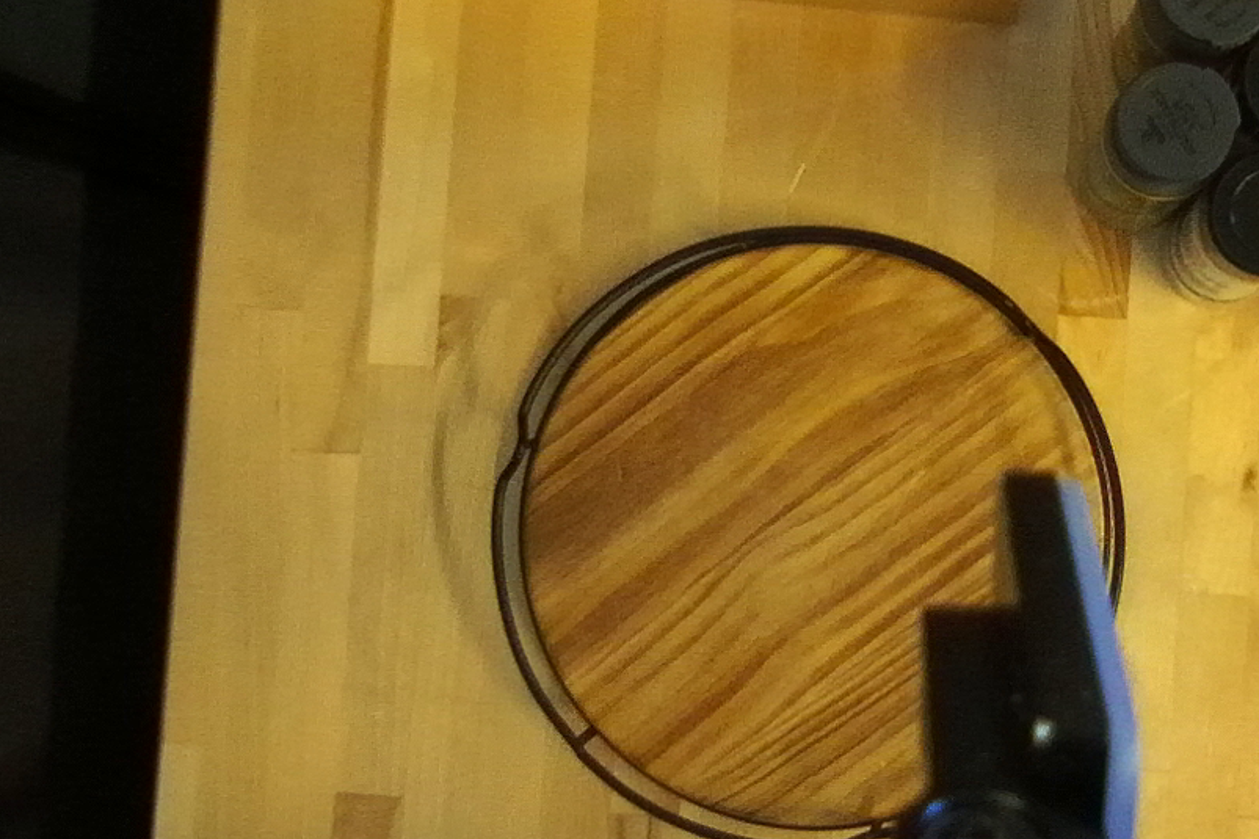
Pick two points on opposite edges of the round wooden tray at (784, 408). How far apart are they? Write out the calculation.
Real size: about 24.5 cm
Edge pixels: (572, 745), (999, 291)
Size in the image = sqrt((999 - 572)^2 + (745 - 291)^2) = 623 px
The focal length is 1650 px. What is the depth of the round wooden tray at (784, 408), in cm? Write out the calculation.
Depth = focal length * real size / size in the image = 1650 * 24.5 / 623 = 64.9 cm
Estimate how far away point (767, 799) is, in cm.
64.6
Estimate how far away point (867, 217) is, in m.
0.675
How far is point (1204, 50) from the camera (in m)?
0.565
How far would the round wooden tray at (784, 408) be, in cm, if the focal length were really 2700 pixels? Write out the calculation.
Depth = focal length * real size / size in the image = 2700 * 24.5 / 623 = 106.2 cm
